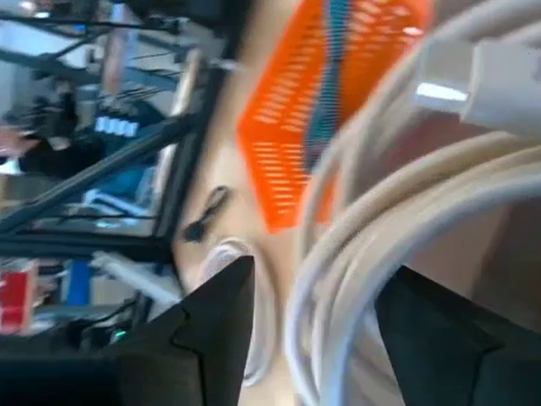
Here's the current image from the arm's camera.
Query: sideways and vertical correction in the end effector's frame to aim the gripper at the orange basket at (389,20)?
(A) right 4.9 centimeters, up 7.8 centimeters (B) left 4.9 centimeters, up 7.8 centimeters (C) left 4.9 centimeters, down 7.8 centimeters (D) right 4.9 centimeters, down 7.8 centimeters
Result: (A)
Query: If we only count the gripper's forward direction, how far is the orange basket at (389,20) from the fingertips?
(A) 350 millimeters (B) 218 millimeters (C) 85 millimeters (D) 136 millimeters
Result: (D)
